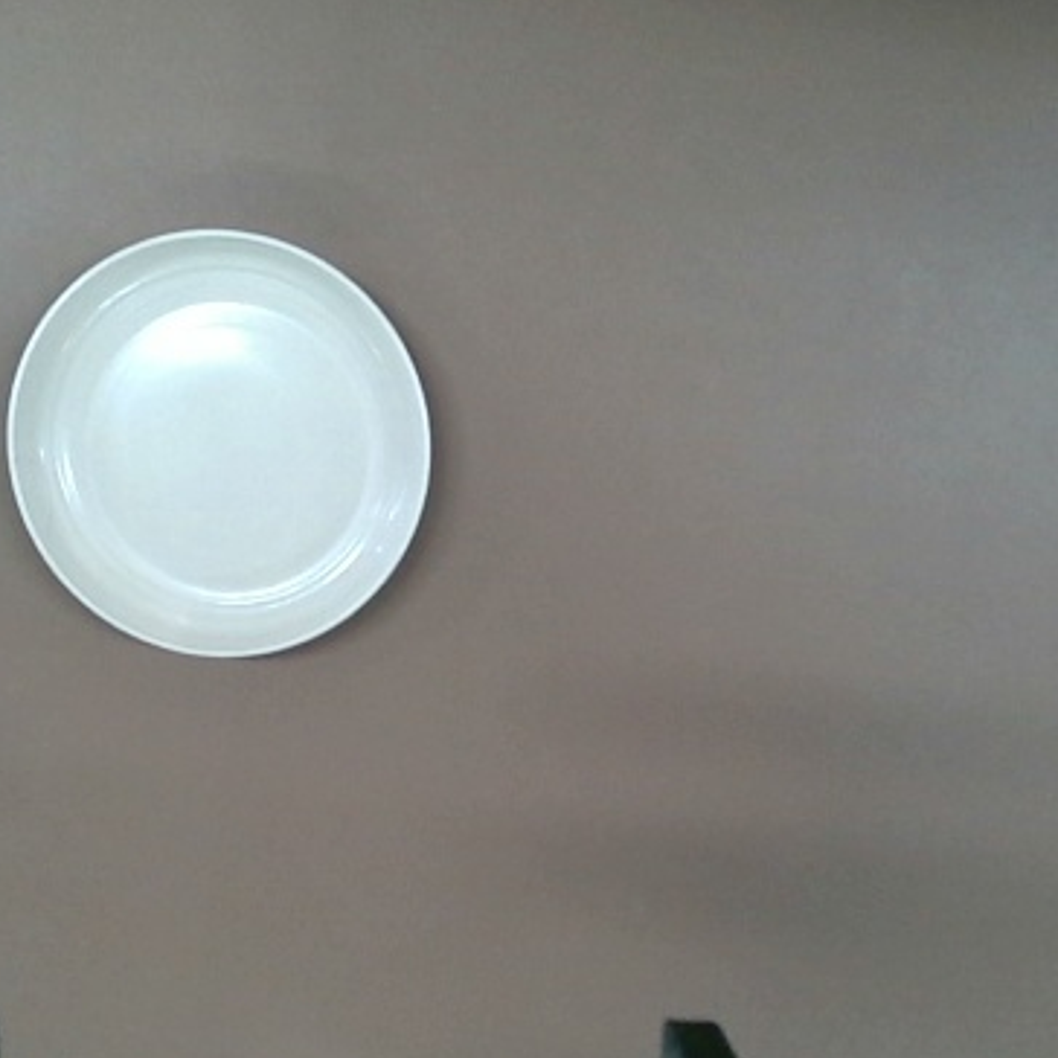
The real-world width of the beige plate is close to 8 in.
